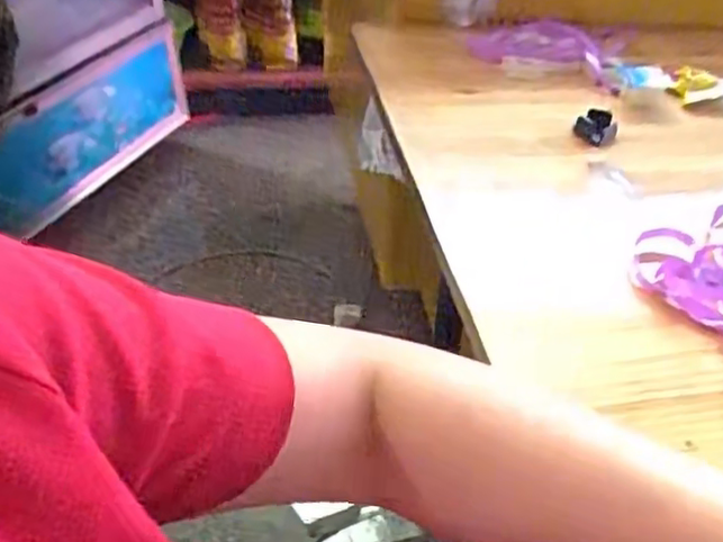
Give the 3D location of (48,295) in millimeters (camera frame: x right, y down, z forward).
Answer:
(-97, 9, 239)

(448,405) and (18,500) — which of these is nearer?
(18,500)

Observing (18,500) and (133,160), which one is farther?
(133,160)

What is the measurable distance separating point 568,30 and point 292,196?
4.366 feet

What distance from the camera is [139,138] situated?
203.5 cm

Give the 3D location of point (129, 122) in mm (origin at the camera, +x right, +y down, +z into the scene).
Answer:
(-599, -380, 2038)

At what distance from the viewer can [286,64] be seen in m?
2.332

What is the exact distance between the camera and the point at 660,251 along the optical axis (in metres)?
0.505

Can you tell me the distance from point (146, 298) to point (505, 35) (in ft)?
2.148

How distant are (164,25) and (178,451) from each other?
6.565ft

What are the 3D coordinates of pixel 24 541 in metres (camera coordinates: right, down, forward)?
(-0.092, 0.076, 0.203)

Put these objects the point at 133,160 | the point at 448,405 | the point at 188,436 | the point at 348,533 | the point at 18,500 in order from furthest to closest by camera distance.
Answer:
the point at 133,160 > the point at 348,533 > the point at 448,405 > the point at 188,436 > the point at 18,500

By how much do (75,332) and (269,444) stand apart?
0.082 m

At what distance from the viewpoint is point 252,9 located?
2358 mm

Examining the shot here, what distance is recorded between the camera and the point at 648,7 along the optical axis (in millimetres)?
1034

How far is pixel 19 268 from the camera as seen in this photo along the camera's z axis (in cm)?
24.1

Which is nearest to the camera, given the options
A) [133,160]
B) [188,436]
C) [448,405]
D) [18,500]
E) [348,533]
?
[18,500]

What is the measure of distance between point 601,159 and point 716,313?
235mm

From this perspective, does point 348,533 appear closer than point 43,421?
No

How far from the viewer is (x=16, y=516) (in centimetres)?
20.3

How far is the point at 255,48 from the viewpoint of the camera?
7.817 feet

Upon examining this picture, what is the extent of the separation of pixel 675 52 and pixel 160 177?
157.6cm

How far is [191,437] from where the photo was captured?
0.867 feet
